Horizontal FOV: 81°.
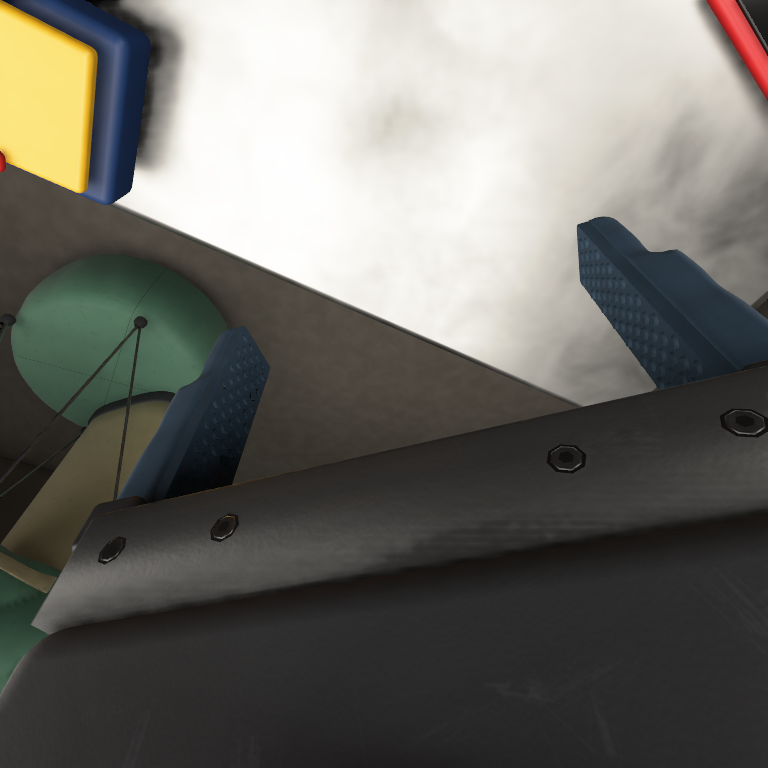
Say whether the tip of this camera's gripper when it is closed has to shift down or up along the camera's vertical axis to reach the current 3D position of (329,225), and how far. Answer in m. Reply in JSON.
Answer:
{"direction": "up", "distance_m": 0.074}

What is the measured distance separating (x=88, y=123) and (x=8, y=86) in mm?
31

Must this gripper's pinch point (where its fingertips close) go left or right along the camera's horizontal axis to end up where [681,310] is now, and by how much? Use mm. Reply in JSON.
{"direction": "right", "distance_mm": 52}

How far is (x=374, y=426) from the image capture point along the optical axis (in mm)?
1585

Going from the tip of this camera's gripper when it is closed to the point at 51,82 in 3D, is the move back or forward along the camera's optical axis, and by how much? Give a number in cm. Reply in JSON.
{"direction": "forward", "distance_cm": 3.9}

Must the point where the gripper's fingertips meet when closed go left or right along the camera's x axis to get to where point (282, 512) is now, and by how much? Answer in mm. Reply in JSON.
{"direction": "left", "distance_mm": 23}

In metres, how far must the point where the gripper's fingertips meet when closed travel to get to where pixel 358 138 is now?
0.153

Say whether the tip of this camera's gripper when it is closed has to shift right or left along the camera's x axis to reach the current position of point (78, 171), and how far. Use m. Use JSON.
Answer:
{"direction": "left", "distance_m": 0.151}

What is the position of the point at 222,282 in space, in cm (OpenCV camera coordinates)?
(-44.6, -28.0, 123.6)

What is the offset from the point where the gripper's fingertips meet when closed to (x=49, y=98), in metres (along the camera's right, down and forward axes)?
(-0.151, -0.096, 0.042)

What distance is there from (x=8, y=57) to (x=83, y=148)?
1.47 inches

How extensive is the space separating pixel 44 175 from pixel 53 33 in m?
0.060

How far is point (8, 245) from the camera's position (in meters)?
1.172

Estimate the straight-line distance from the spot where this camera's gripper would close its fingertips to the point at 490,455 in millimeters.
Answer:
96

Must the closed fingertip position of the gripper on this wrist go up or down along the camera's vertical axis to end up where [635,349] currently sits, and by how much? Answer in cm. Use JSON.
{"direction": "down", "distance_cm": 1.9}

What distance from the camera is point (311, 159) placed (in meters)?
0.259

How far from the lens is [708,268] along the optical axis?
0.987 ft

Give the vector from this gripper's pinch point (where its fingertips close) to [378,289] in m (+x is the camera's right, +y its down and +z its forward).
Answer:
(-0.011, -0.039, 0.162)

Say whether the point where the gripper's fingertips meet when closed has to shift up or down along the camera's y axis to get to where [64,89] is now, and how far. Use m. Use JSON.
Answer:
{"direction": "up", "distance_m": 0.098}

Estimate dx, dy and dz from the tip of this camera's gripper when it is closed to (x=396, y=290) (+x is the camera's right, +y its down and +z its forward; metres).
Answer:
(0.001, -0.038, 0.162)
